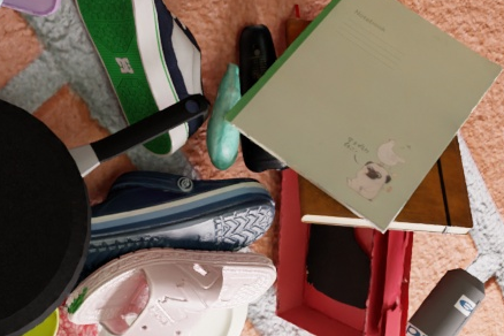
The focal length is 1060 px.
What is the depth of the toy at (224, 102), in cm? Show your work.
Edges: (228, 64), (225, 170)
True span: about 10.3 cm
Span in pixels = sqrt((228 - 225)^2 + (170 - 64)^2) = 106 px
Distance = focal length * true span / span in pixels = 1060 * 10.3 / 106 = 103.0 cm
